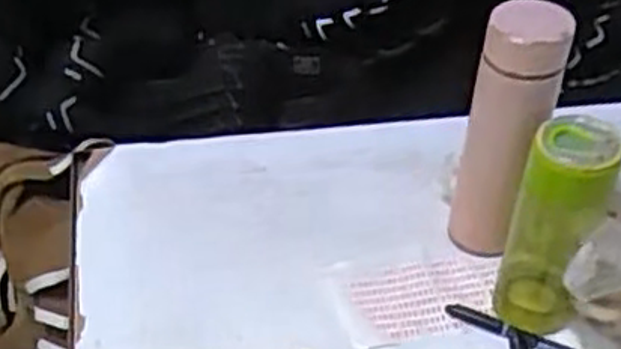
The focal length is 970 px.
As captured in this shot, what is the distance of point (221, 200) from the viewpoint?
3.320 feet

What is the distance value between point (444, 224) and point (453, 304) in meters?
0.109

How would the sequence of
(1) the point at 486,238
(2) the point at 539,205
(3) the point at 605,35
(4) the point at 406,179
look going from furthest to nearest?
(3) the point at 605,35 > (4) the point at 406,179 > (1) the point at 486,238 > (2) the point at 539,205

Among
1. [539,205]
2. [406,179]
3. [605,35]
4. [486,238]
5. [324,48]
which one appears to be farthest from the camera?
[605,35]

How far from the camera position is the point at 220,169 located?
1.044 metres

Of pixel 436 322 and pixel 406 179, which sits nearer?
pixel 436 322

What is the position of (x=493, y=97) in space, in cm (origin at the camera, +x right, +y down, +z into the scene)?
(14.8, -6.2, 82.9)

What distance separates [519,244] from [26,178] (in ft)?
3.397

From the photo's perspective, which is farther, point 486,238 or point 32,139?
point 32,139

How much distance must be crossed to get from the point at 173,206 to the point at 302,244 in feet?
0.491

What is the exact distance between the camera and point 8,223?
1.633 meters

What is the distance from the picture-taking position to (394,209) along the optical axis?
967 millimetres

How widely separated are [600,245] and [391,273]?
21.4cm

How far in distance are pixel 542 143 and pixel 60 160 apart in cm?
104.8

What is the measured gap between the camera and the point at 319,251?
3.080 ft

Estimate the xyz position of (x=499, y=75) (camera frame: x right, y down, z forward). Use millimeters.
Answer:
(150, -78, 813)

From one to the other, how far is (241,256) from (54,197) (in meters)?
0.776

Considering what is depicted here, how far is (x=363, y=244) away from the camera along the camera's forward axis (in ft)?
3.063

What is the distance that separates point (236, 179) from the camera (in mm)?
1033

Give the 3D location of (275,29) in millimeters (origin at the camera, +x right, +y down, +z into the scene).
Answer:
(-65, -261, 1788)

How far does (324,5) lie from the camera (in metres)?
1.772

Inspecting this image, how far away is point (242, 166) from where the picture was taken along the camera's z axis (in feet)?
3.427

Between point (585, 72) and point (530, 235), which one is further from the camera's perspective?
point (585, 72)
